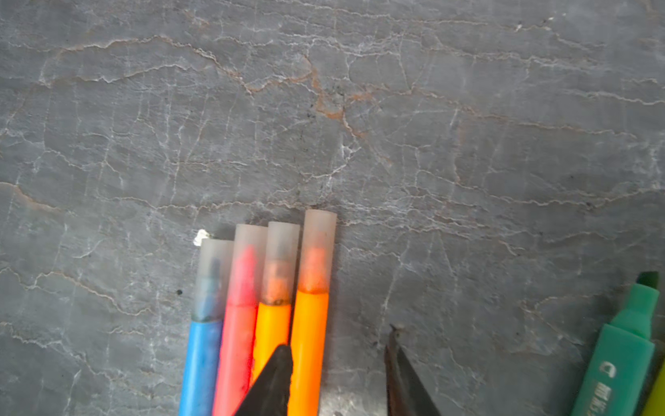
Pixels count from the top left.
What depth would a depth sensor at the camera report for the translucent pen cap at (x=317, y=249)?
126 mm

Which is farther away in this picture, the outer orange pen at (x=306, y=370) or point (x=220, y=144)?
Point (x=220, y=144)

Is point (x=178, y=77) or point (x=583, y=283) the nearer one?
Point (x=583, y=283)

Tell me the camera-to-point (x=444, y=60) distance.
141 mm

